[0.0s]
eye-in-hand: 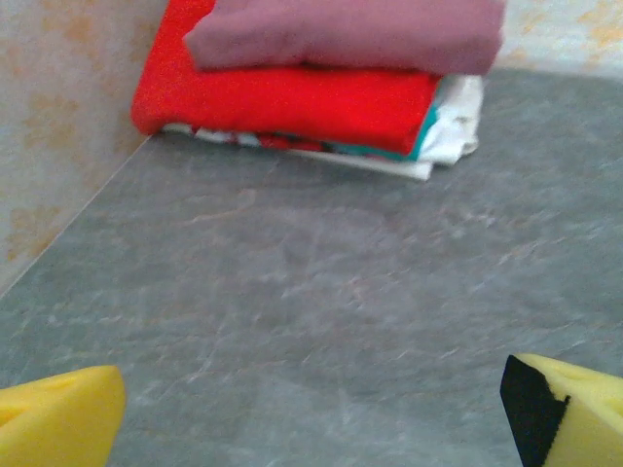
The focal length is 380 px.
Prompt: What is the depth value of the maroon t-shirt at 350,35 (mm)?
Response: 267 mm

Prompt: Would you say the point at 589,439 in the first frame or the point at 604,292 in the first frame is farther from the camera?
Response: The point at 604,292 in the first frame

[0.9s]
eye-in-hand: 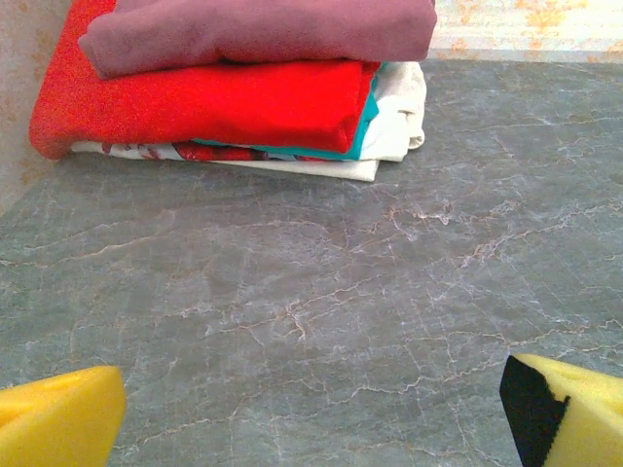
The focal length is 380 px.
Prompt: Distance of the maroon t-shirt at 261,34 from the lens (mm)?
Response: 236 mm

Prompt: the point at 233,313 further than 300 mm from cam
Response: Nope

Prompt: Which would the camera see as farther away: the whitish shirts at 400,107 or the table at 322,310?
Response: The whitish shirts

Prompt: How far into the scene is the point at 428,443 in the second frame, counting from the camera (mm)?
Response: 153 mm

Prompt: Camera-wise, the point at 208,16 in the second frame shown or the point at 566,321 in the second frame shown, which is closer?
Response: The point at 566,321 in the second frame shown

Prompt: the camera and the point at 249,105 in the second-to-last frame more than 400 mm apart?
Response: Nope

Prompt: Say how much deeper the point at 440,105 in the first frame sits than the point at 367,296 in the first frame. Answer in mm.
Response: 71 mm

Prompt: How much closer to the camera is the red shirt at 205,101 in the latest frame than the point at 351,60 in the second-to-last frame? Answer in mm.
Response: 39 mm

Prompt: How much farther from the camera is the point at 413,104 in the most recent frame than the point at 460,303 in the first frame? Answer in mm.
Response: 61 mm

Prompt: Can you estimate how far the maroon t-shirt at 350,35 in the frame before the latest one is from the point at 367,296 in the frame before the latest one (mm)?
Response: 181 mm

